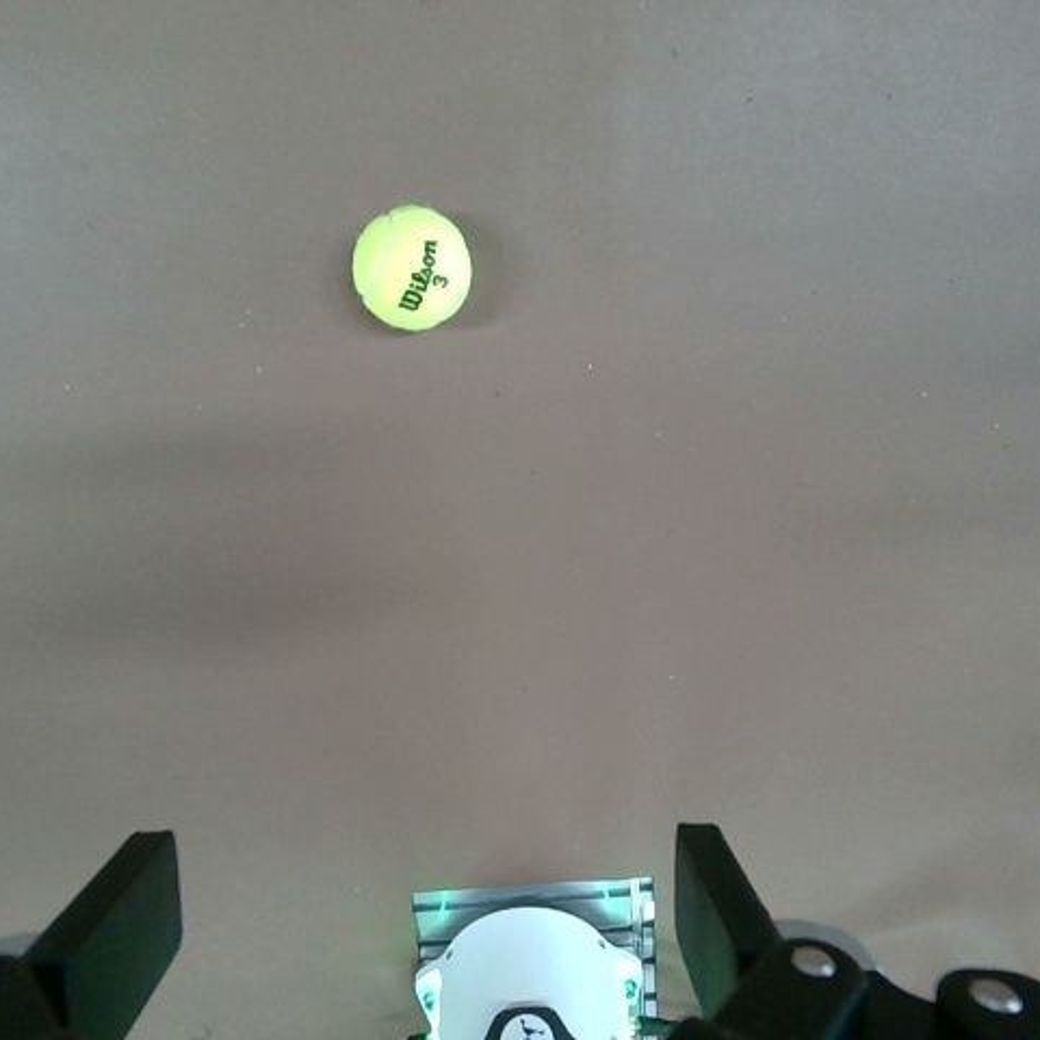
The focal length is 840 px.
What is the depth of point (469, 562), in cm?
58.4
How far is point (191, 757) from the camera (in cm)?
63.8
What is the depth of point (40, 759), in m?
0.64
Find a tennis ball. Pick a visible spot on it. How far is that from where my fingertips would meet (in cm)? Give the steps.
Where the fingertips would meet: at (432, 846), depth ≈ 16.4 cm
Tennis ball: at (408, 250), depth ≈ 45.4 cm
Ahead = object depth − fingertip depth = 45.4 − 16.4 = 29.0 cm
Right of the fingertips ≈ -3.1 cm
Down from the fingertips ≈ -21.3 cm
Total distance = √(ahead² + right² + down²) = √(29.0² + (-3.1)² + (-21.3)²) = 36.1 cm
